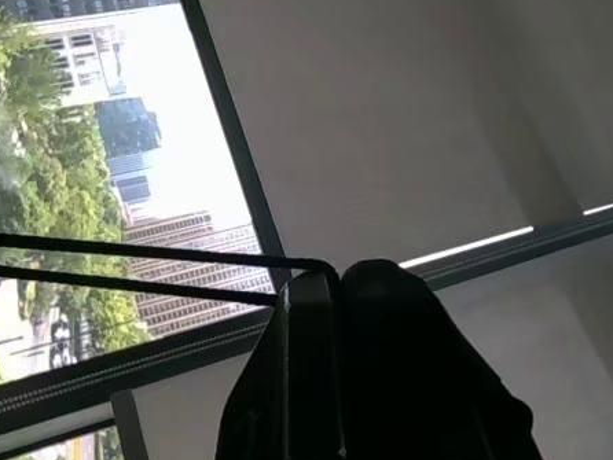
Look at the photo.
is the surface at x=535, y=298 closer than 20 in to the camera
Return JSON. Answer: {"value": false}
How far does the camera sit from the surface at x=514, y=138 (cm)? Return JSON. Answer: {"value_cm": 89.5}
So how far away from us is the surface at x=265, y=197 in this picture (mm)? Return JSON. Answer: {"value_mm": 780}
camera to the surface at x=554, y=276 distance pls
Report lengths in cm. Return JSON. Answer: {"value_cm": 84.4}
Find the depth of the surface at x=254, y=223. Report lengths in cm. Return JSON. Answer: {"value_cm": 77.1}
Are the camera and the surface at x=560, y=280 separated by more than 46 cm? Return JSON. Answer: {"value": true}
